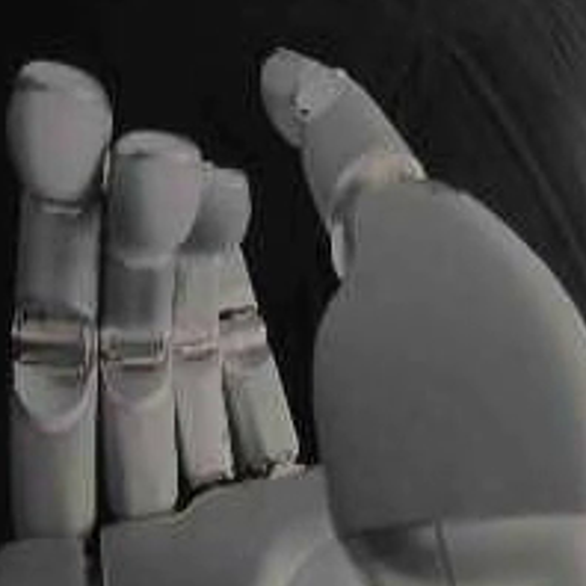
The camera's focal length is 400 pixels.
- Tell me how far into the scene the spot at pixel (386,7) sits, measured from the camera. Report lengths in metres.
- 0.846m.
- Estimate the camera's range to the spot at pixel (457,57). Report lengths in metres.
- 0.948m.
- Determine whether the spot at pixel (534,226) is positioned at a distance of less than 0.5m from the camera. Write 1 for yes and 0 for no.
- 0
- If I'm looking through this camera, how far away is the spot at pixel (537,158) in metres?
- 1.087m.
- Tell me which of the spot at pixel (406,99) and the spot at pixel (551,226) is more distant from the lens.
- The spot at pixel (551,226).
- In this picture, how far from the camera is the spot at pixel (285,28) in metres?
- 0.716m.
